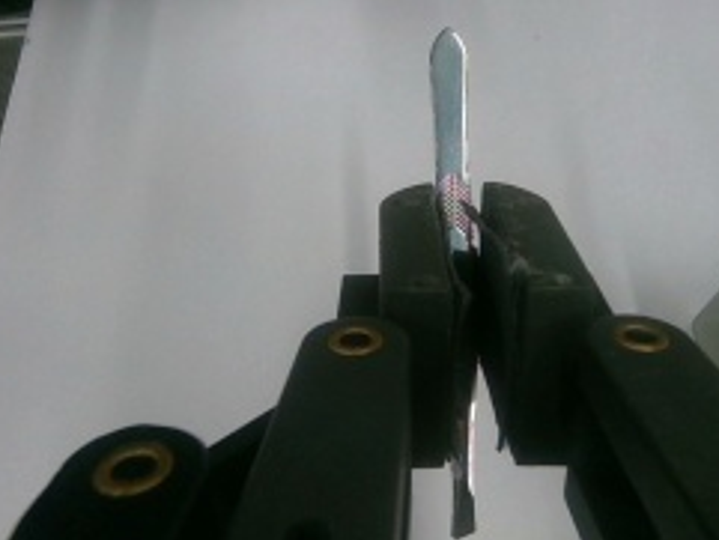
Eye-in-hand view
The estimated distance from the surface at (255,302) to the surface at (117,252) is 47 millimeters.
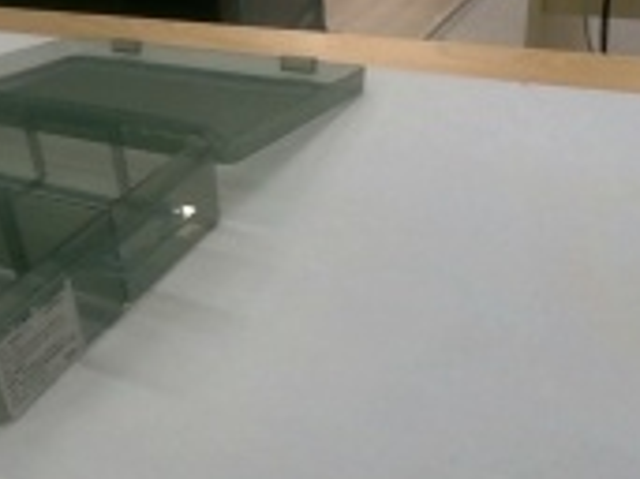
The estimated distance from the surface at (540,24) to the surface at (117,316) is 1454 millimeters.
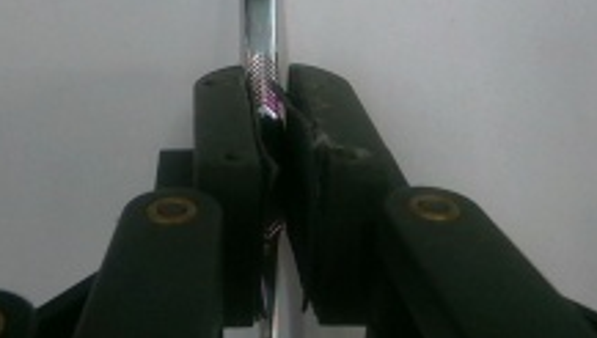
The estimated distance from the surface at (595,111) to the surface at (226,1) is 71 millimeters.
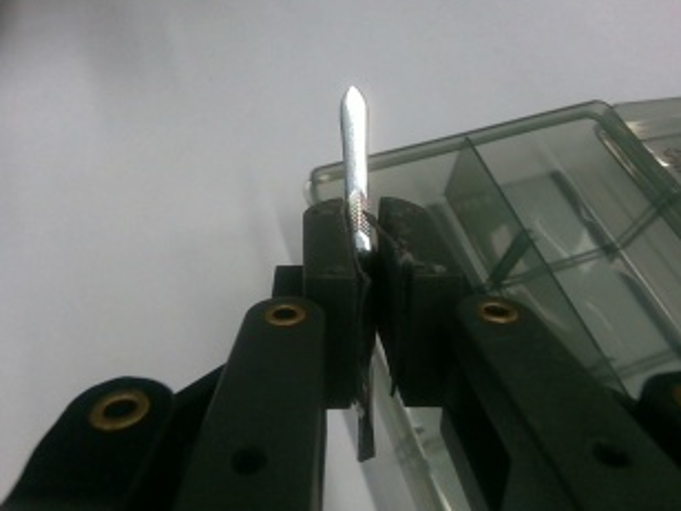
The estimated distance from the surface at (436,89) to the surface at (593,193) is 98 millimeters.
